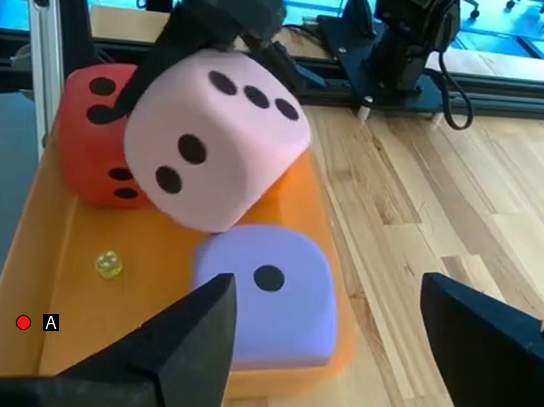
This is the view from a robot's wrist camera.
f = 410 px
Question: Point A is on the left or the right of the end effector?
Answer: Going by the photo, left.

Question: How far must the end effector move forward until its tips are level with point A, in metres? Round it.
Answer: 0.10 m more.

